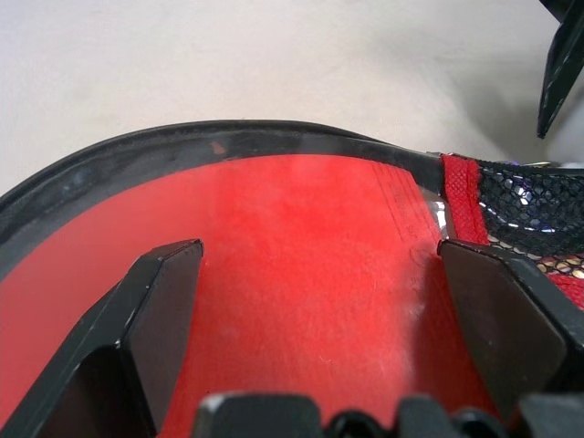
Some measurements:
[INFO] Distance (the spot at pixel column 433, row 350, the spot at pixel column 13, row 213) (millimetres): 130
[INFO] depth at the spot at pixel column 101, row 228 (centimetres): 11
